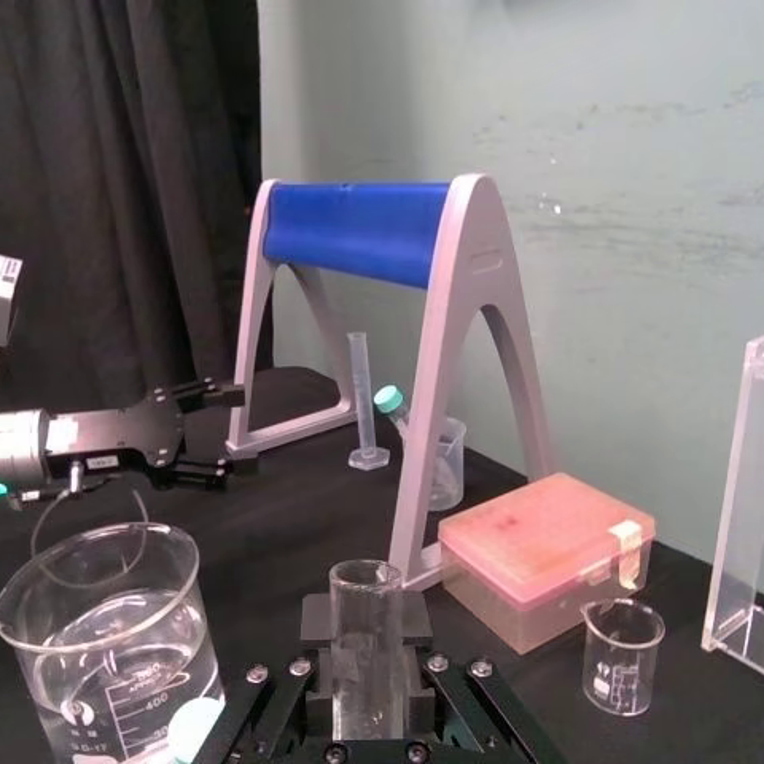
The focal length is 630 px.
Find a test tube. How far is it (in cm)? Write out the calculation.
Position in the image: (363, 613)
Opposite edges: (332, 651), (405, 649)
Apparent size = sqrt((405 - 332)**2 + (651 - 649)**2) = 73 px
Physical size ~ 1.8 cm
Distance from the camera = focal length * physical size / apparent size = 630 * 1.8 / 73 = 15.5 cm
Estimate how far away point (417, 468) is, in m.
0.42
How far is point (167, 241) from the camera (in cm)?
106.1
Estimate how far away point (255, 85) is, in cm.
116.6
